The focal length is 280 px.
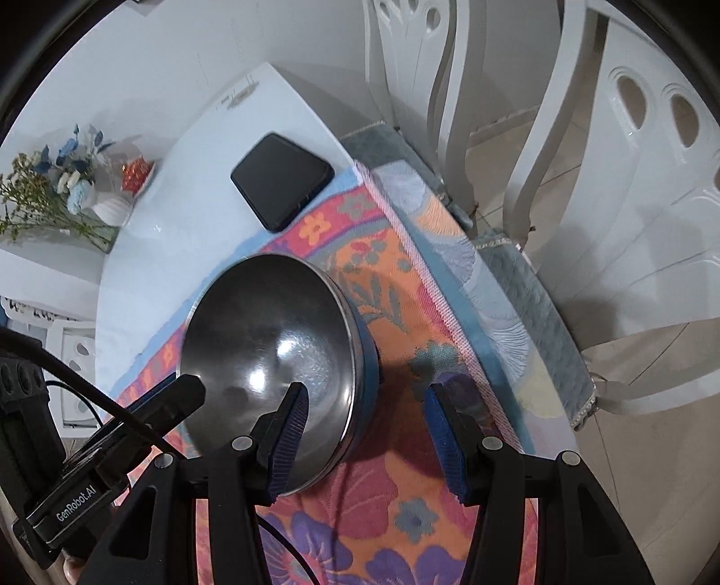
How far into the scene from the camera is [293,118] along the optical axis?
279 mm

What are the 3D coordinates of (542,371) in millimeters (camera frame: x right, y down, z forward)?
(106, 31, 138)

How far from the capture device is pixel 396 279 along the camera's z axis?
0.538ft

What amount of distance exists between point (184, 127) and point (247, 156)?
524 millimetres

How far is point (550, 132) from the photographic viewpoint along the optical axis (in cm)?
20.9

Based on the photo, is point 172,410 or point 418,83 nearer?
point 172,410

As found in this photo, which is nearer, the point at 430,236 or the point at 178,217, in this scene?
the point at 430,236

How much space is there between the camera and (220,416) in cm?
14.6

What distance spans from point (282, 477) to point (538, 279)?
1.580 ft

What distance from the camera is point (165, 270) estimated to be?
1.058 ft

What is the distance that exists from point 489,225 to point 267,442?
1042 millimetres

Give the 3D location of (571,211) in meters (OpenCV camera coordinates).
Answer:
(0.256, -0.133, 0.249)

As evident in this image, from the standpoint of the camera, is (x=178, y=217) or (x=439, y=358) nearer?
(x=439, y=358)

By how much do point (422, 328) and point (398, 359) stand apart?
2.2cm

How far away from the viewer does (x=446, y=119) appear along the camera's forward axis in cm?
31.8

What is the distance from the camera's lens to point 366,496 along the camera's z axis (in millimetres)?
143

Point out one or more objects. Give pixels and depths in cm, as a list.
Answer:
- flowered cloth (396, 504): 13.5 cm

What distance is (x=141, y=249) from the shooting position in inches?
15.82
